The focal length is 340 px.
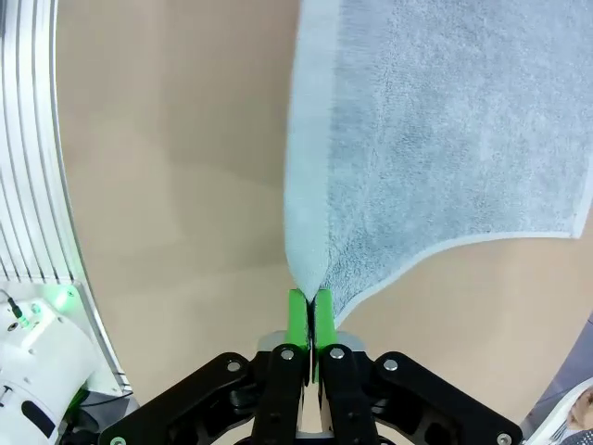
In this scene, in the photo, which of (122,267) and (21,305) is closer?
(122,267)

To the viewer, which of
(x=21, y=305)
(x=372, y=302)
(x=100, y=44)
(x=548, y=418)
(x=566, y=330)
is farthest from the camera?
(x=548, y=418)

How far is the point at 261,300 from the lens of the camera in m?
0.27

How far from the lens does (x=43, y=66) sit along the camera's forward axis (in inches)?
11.18

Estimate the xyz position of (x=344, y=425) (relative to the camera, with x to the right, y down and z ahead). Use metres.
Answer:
(0.012, 0.052, 0.078)

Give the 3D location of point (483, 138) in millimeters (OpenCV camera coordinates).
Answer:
(139, -69, 220)

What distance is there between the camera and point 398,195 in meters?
0.23

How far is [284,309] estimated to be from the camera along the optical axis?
0.897 ft

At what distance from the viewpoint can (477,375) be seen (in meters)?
0.34

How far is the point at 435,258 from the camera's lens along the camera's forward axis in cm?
26.2

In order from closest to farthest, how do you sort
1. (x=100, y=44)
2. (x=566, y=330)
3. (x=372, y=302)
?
(x=100, y=44)
(x=372, y=302)
(x=566, y=330)

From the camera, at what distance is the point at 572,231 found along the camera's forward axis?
265 millimetres

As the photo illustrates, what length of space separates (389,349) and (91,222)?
0.946ft

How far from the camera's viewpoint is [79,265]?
1.295 ft

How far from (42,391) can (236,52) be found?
45.7 centimetres

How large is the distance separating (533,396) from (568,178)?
376mm

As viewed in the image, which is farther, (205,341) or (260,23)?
(205,341)

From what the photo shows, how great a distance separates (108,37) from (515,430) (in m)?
0.28

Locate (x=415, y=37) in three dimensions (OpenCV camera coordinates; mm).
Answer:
(77, -127, 187)

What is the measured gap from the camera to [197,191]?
22.6cm

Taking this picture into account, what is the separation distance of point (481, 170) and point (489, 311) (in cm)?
15.5

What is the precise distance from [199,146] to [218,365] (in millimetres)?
152

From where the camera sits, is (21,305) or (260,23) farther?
(21,305)
